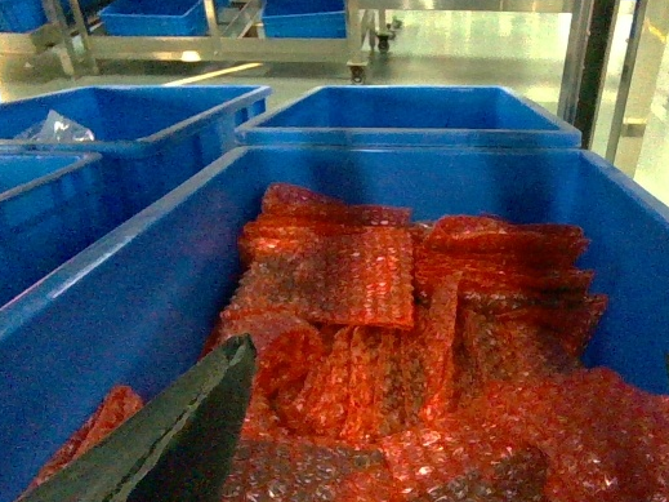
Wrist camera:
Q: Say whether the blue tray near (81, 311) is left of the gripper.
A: Yep.
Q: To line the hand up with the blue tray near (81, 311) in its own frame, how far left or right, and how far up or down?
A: You'd move 17.0 centimeters left and 8.5 centimeters down.
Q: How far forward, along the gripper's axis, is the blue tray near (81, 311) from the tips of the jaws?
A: 11.6 centimeters along the approach axis.
